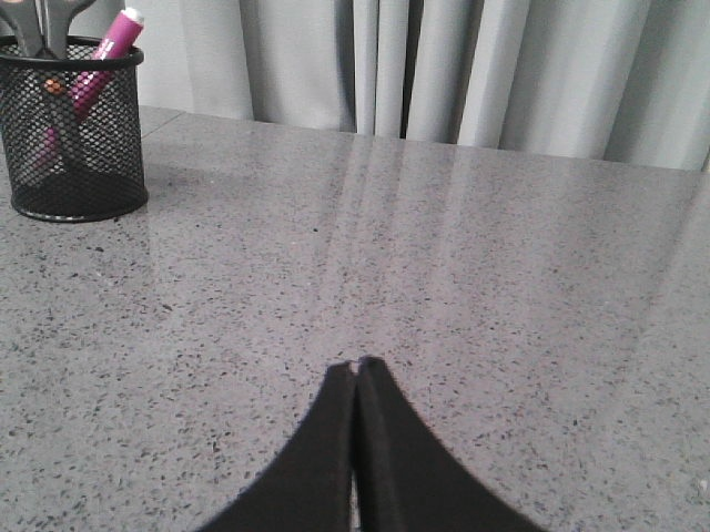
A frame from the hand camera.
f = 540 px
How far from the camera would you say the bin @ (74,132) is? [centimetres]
31.3cm.
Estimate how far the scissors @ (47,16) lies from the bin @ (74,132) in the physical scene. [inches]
3.9in.
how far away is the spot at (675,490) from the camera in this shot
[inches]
7.8in.
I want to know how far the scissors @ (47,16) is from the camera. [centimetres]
35.0cm.
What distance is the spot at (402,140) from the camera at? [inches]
22.9in.
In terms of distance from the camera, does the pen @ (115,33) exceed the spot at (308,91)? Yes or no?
No.
